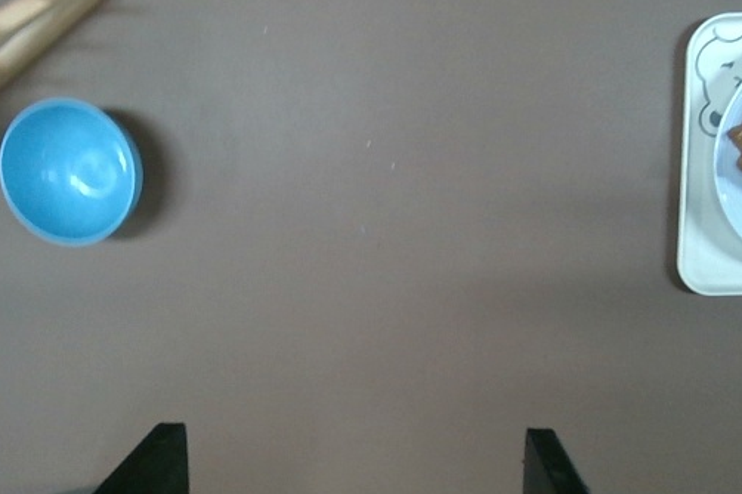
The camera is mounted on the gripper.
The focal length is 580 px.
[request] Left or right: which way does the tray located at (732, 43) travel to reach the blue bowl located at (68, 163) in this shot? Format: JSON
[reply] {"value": "left"}
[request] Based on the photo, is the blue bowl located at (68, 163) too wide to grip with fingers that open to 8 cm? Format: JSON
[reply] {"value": true}
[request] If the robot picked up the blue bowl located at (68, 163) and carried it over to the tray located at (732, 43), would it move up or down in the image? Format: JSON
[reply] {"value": "up"}
